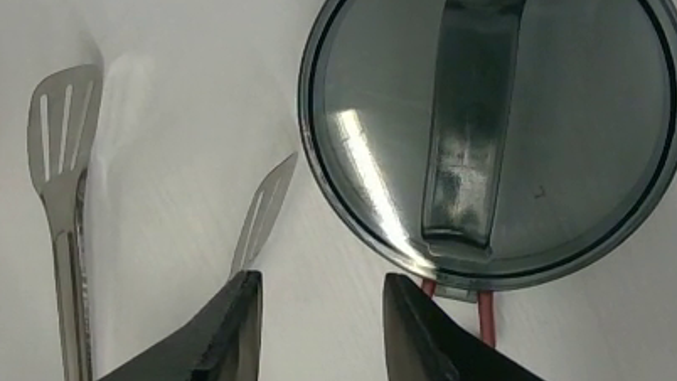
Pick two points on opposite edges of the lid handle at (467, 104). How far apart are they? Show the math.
Physical size ≈ 2.4 cm
Endpoints: (433, 99), (509, 110)
Apparent size = sqrt((509 - 433)^2 + (110 - 99)^2) = 77 px
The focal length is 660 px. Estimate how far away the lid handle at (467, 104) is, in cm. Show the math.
Depth = focal length * physical size / apparent size = 660 * 2.4 / 77 = 20.6 cm
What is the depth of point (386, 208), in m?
0.266
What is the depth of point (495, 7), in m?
0.203
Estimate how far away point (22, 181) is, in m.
0.340
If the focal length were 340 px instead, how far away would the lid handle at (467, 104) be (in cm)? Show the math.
Depth = focal length * physical size / apparent size = 340 * 2.4 / 77 = 10.6 cm
